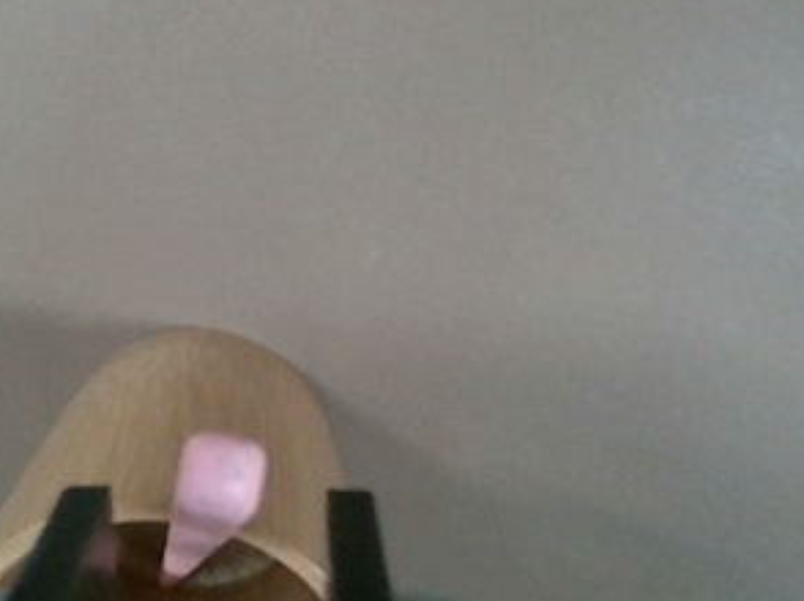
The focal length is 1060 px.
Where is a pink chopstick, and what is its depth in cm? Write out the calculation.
Pixel: (211, 506)
Endpoints: (208, 554), (228, 435)
Span in pixels = sqrt((228 - 208)**2 + (554 - 435)**2) = 121 px
Actual span ~ 2.0 cm
Distance from the camera = focal length * actual span / span in pixels = 1060 * 2.0 / 121 = 17.5 cm
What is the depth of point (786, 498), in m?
0.313
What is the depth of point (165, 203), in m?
0.299
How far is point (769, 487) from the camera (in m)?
0.312
